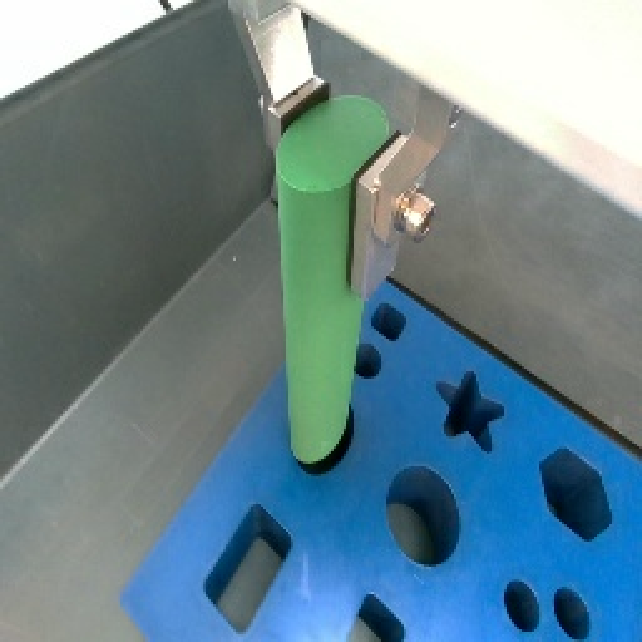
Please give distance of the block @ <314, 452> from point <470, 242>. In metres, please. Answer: Around 0.21 m.
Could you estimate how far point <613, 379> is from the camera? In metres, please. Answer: Around 0.30 m.
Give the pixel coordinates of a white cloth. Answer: I don't see any white cloth in this image.
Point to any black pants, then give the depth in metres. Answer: I can't see the black pants here.
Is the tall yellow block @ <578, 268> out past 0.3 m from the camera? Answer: I can't spot any tall yellow block.
